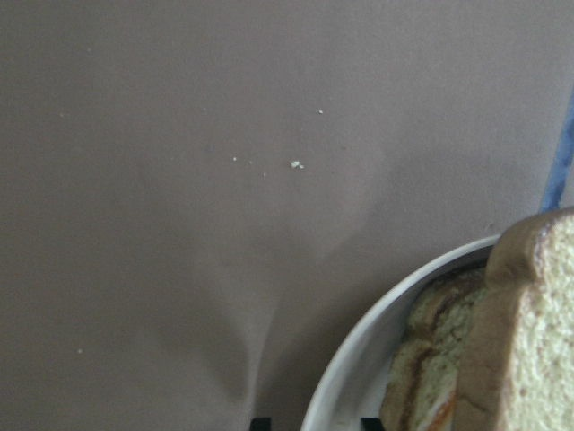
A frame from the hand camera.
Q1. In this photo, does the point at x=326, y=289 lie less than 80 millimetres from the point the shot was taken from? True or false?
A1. false

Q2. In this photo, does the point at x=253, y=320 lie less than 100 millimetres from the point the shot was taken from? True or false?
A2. false

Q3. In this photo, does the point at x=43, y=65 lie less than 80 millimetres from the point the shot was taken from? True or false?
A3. false

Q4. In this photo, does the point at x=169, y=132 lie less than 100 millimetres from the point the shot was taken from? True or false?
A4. false

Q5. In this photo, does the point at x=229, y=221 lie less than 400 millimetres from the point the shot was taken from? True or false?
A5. true

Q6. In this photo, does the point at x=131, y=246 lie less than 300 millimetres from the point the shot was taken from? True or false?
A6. true

